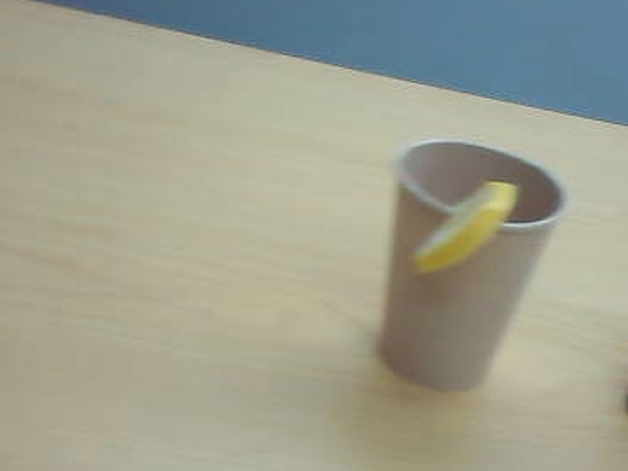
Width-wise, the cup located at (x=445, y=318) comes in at 58 mm.
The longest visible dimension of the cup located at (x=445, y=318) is 109 mm.
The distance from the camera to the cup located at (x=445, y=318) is 322 mm.
